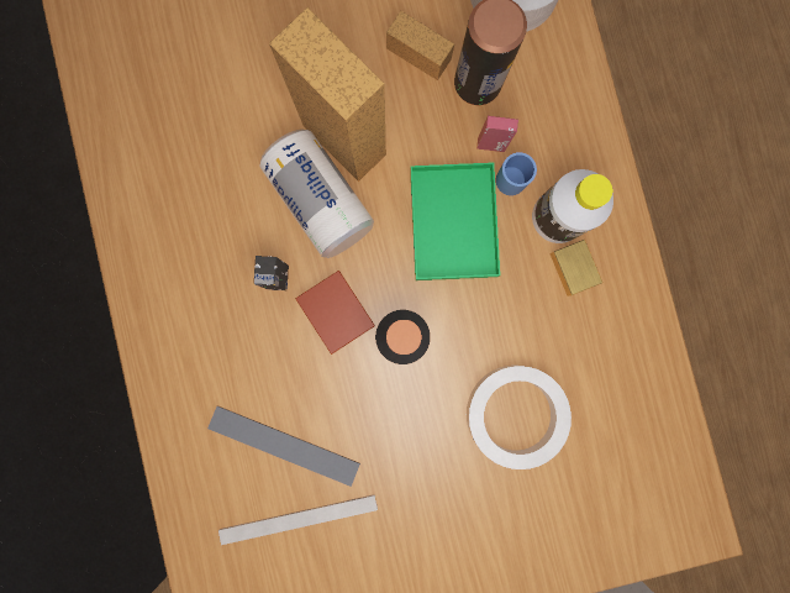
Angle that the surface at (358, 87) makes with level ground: 0 degrees
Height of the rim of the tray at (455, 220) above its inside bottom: 16 millimeters
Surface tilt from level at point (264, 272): 0 degrees
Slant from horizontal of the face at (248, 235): 0 degrees
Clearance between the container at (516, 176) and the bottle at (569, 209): 19 millimeters
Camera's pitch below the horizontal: 86 degrees
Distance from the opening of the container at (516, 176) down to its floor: 43 millimeters
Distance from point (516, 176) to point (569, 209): 115 millimeters
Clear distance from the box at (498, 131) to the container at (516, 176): 15 millimeters
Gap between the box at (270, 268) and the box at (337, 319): 14 millimeters
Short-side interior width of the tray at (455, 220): 86 millimeters
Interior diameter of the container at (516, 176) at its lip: 30 millimeters
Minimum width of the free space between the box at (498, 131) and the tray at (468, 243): 18 millimeters
